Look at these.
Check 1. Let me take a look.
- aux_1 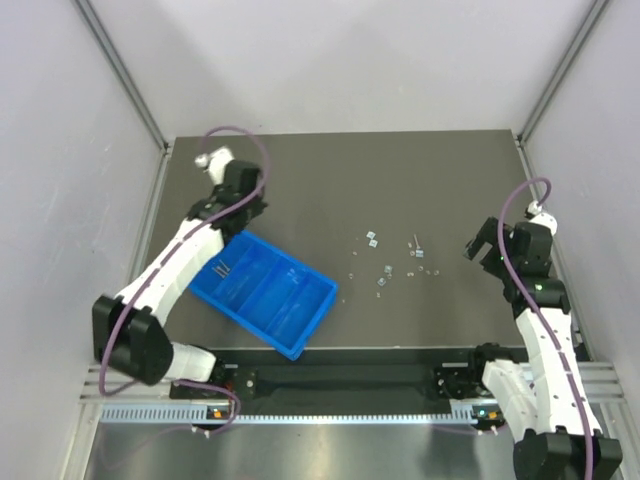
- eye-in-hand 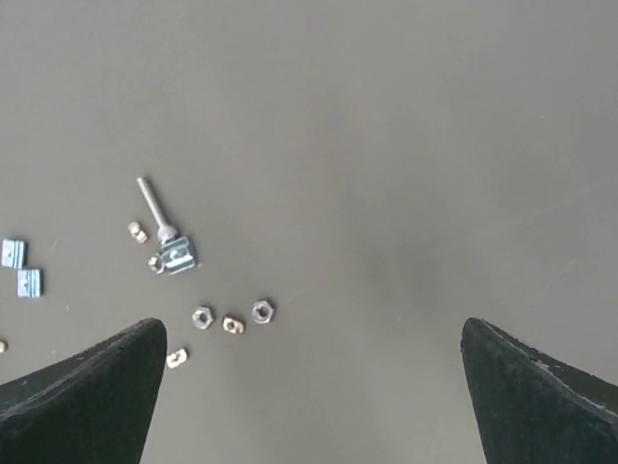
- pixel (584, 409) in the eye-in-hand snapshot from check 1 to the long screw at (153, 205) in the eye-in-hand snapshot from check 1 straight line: 29.7cm
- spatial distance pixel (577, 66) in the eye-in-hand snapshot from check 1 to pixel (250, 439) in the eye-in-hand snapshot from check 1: 28.3cm
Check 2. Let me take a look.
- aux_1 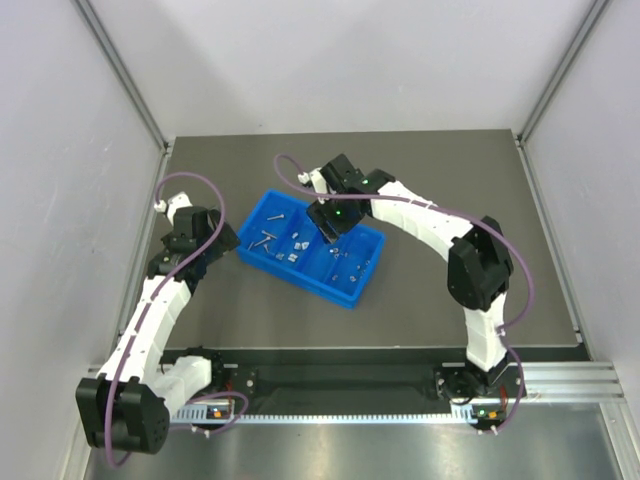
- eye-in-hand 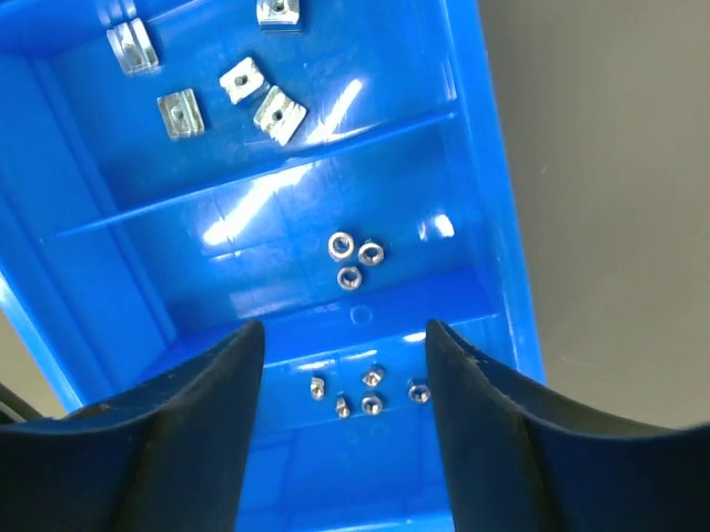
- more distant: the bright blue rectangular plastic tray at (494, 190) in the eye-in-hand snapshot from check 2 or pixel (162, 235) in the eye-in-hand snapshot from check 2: pixel (162, 235) in the eye-in-hand snapshot from check 2
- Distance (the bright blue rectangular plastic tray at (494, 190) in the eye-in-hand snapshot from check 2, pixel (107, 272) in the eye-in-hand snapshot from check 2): 19.8cm
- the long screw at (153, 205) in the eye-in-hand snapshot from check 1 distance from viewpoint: 33.2cm
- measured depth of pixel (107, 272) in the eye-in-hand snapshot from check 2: 22.9cm
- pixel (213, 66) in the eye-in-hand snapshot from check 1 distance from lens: 32.8cm
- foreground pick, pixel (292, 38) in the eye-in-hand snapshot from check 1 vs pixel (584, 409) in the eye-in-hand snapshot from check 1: pixel (584, 409) in the eye-in-hand snapshot from check 1
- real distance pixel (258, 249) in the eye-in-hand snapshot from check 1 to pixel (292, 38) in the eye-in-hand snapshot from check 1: 13.0cm
